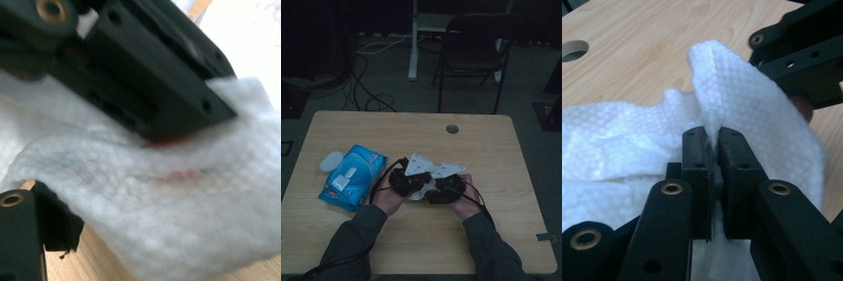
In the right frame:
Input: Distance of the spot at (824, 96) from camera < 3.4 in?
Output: no
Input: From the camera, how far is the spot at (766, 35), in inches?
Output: 4.8
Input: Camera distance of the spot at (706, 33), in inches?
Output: 13.4
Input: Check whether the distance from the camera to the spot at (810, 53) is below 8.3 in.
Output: yes
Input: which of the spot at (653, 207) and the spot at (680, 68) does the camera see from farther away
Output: spot at (680, 68)
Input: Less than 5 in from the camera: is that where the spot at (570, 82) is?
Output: no
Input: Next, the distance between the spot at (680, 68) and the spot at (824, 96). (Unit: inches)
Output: 7.9
